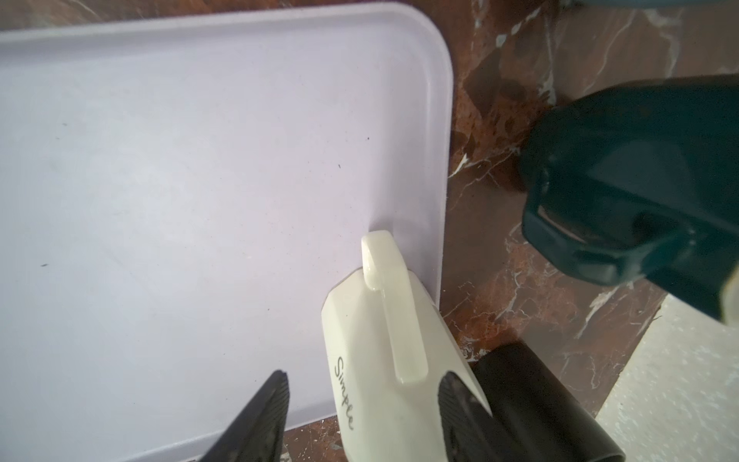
<question>Let me know the depth of the surface at (368, 297). I need it in centimeters. Answer in JSON.</question>
<answer>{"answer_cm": 15.8}</answer>
<question>Estimate the real-world distance between the surface at (237, 275) and the surface at (635, 154). I need it in centimeters. Answer in JSON.</question>
<answer>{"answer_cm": 20.9}</answer>
<question>Which object, the surface at (237, 275) or the surface at (635, 154), has more distance to the camera? Answer in JSON.</question>
<answer>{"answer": "surface at (237, 275)"}</answer>
<question>Work out how far the surface at (631, 415) is from the camera's viewpoint. I need it in centimeters. Answer in JSON.</question>
<answer>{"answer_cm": 41.0}</answer>
<question>Which is farther from the spot the photo was taken from, the surface at (412, 352) or the surface at (591, 298)? Answer in JSON.</question>
<answer>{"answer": "surface at (591, 298)"}</answer>
<question>What distance is the surface at (360, 179) from the camera at, in centimeters? Answer in JSON.</question>
<answer>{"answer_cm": 15.6}</answer>
